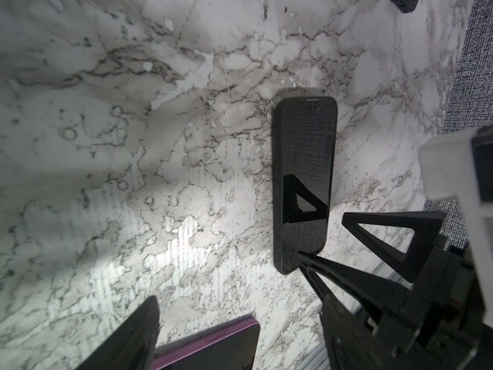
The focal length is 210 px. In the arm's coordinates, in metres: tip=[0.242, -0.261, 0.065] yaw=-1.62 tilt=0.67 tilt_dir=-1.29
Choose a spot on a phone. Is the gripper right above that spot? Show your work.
Phone: at (225, 350)
Going straight down, the gripper lands at: (184, 251)
Offset right in the image ≈ 0.025 m
Offset up in the image ≈ -0.090 m
Image right, in the arm's axes = (cos(yaw), sin(yaw)) = (cos(-1.62), sin(-1.62)) = (-0.049, -0.999)
Image up, in the arm's axes = (-sin(yaw), cos(yaw)) = (0.999, -0.049)
Move = offset right × image right + offset up × image up = 0.025 × (-0.049, -0.999) + (-0.090) × (0.999, -0.049) = (-0.091, -0.021) m
Target = tip + move = (0.242, -0.261) + (-0.091, -0.021) = (0.151, -0.282) m
Length of the move = √((-0.091)² + (-0.021)²) = 0.093 m
Lined up (within 0.02 m)? 0.093 ≥ 0.02, so no
